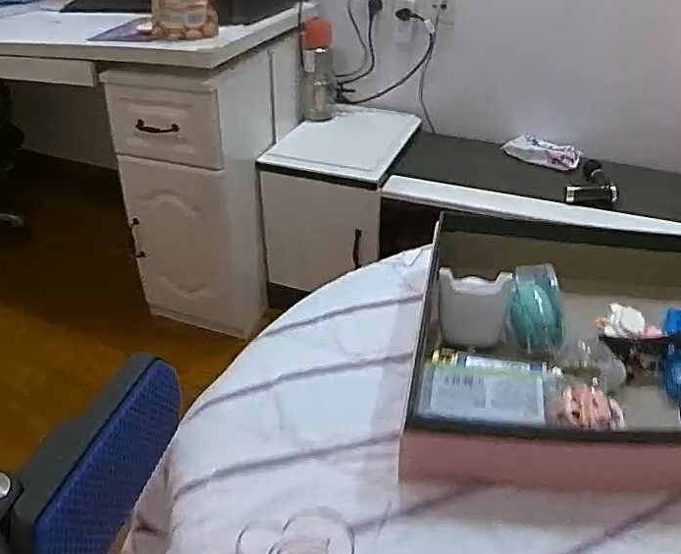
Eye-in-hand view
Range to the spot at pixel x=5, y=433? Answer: Approximately 47.9 inches.
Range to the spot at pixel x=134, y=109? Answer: Approximately 48.0 inches.
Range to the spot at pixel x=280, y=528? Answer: Approximately 12.8 inches.
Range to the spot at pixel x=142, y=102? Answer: Approximately 47.4 inches.
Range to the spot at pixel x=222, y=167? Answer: Approximately 49.0 inches.
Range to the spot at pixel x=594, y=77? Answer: Approximately 53.1 inches.
